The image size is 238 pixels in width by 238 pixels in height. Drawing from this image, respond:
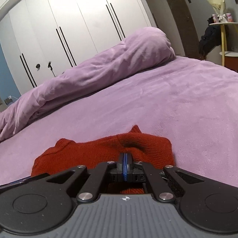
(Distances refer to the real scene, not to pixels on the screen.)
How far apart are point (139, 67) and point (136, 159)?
0.52 m

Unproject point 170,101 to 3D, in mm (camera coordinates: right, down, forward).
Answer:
(97, -33, 242)

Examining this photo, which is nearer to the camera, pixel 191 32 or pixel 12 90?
pixel 12 90

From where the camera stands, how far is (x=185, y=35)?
2.36 meters

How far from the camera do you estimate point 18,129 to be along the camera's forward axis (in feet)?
2.24

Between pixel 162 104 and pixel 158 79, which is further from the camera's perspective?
pixel 158 79

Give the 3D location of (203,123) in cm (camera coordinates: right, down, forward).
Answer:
(11.4, 0.4, 15.9)

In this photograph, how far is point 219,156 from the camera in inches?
4.26

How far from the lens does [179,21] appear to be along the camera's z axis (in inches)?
91.95

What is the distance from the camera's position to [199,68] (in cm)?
32.4

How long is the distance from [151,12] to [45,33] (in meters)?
1.55

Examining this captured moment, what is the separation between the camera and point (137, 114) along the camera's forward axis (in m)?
0.25

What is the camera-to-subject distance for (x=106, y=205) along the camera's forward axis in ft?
0.16

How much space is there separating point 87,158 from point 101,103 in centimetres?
27.1

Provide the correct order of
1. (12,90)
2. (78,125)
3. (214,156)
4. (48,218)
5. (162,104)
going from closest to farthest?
(48,218) < (214,156) < (162,104) < (78,125) < (12,90)

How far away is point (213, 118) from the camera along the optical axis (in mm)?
155

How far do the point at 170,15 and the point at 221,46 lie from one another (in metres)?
2.04
